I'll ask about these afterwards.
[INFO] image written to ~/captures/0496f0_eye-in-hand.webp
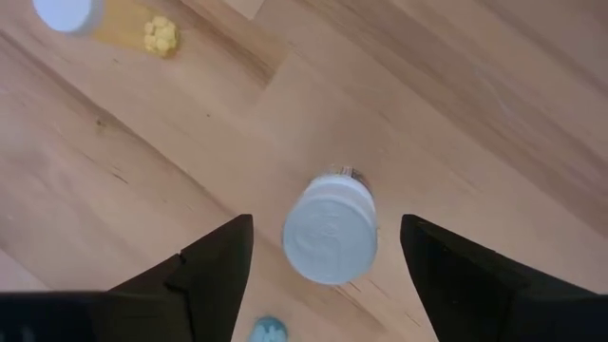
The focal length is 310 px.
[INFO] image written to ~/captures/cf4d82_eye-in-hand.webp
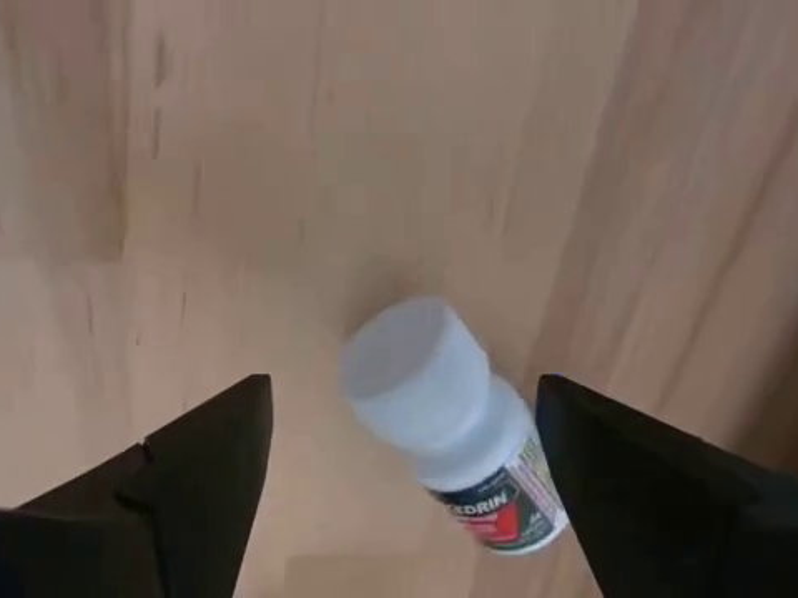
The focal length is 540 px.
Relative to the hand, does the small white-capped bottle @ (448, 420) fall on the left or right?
right
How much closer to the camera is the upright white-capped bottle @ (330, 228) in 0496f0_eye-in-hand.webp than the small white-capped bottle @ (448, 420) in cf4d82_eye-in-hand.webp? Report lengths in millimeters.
22
